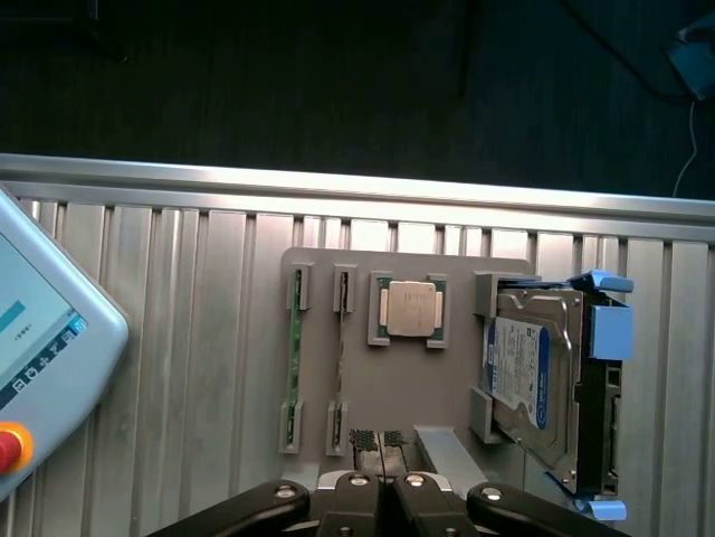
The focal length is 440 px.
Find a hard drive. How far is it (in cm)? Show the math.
Position in the image: (554, 394)
Opposite edges: (548, 471), (554, 289)
Size in the image = √((554 - 548)² + (471 - 289)²) = 182 px
Real size ≈ 10.1 cm
Depth = focal length × real size / size in the image = 440 × 10.1 / 182 = 24.4 cm
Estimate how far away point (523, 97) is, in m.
1.254
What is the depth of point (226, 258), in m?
0.369
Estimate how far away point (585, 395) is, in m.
0.216
